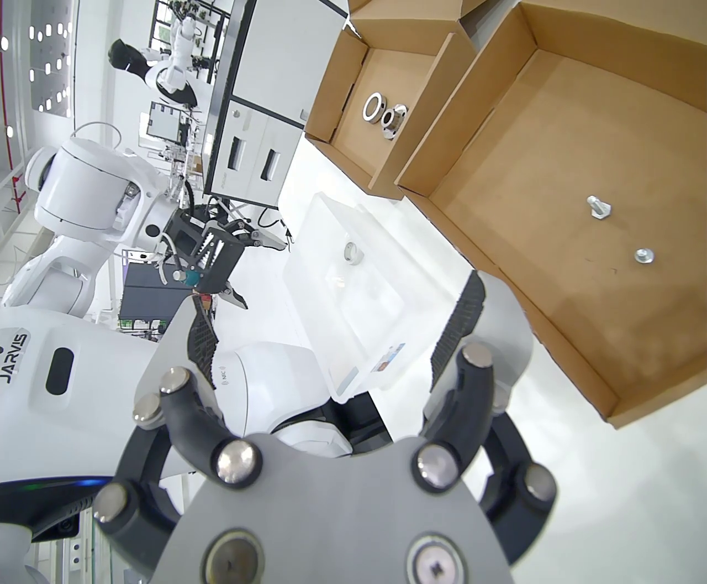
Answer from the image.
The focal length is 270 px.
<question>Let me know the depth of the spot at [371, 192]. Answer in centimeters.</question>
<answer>Roughly 39.2 centimeters</answer>
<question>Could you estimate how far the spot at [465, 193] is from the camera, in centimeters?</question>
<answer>Roughly 33.3 centimeters</answer>
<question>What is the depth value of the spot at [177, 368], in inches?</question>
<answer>Roughly 3.2 inches</answer>
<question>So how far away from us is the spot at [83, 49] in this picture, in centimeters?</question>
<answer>Roughly 390.2 centimeters</answer>
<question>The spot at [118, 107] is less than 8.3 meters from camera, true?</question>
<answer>Yes</answer>
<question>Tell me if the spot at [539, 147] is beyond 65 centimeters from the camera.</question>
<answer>No</answer>
